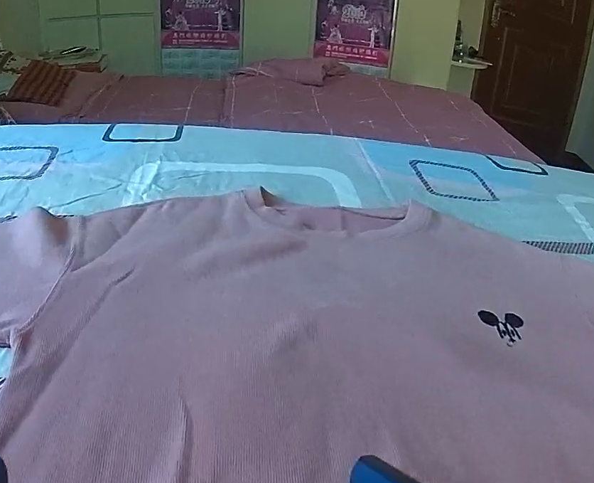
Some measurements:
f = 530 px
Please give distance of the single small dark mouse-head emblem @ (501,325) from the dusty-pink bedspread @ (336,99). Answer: approximately 143.8 cm
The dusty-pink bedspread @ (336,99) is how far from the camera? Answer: approximately 175.2 cm
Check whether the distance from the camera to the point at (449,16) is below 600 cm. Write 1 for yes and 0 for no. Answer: 1
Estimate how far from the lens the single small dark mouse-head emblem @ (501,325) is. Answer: approximately 42.0 cm
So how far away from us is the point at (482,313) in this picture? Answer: approximately 43.0 cm
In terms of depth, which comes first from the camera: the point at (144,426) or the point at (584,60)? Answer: the point at (144,426)
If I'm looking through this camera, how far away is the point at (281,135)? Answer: approximately 72.4 cm
